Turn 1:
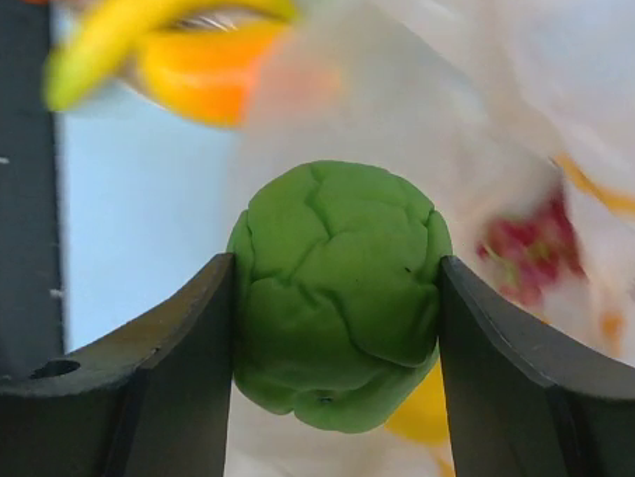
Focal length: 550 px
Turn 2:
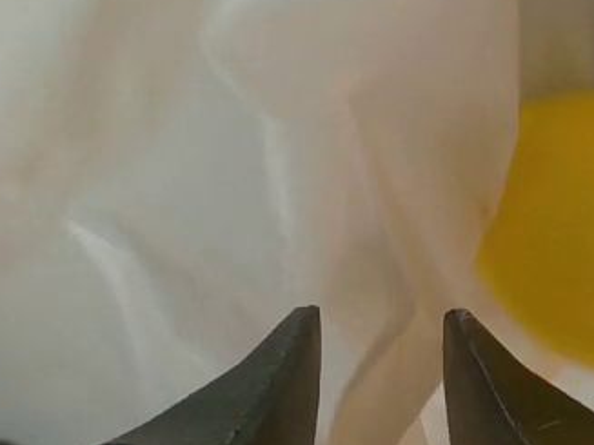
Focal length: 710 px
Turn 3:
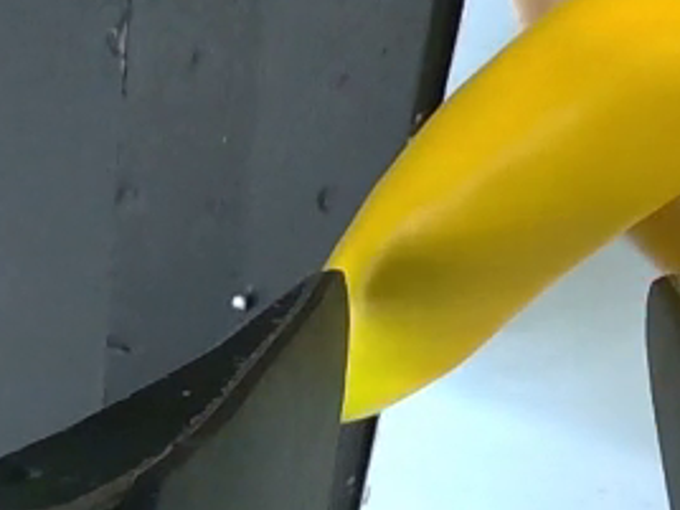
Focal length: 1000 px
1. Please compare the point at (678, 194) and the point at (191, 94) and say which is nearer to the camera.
the point at (678, 194)
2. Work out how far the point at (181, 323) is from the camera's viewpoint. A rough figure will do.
23 cm
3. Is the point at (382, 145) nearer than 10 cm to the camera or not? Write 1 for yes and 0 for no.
0
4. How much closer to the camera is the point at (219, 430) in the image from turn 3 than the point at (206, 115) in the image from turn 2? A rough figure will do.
10 cm
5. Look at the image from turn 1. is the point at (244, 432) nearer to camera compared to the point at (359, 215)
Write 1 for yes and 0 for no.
0
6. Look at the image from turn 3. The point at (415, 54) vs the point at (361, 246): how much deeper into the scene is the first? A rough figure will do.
3 cm
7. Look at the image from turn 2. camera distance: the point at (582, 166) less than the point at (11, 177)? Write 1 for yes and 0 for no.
1
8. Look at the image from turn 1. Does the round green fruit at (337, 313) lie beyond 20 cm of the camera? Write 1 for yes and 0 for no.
0
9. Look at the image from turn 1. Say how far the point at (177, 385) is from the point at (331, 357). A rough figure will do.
4 cm
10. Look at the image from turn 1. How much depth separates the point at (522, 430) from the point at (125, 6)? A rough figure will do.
23 cm
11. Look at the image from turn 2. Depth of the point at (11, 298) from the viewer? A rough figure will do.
21 cm
